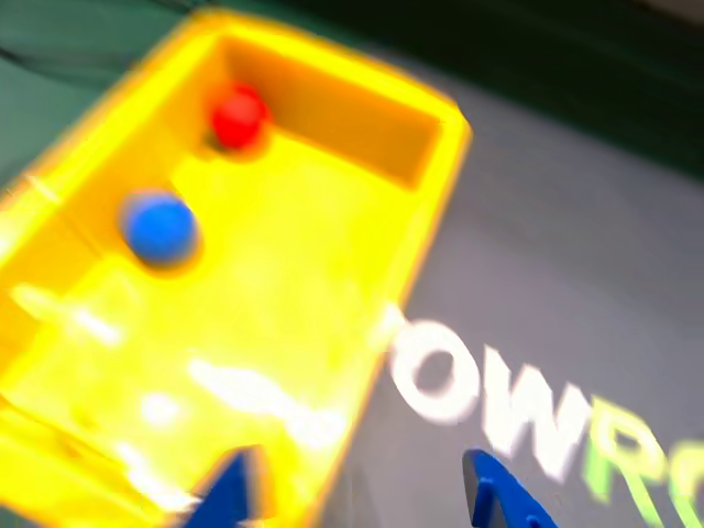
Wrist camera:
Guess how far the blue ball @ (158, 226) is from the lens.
About 7.1 inches.
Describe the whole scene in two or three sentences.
A bright yellow bin sits on a grey surface, with a red ball and a blue ball inside it. White and light green lettering is partly visible on the surface to the right, and blue gripper fingertips show at the bottom edge. The image is somewhat blurry, with strong glare on the bin.
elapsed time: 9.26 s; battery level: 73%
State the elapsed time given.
9.26 s
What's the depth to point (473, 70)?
About 12.2 inches.
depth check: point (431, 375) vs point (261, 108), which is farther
Point (261, 108).
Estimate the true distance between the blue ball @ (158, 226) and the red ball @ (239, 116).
About 3.1 inches.
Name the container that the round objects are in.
The yellow bin
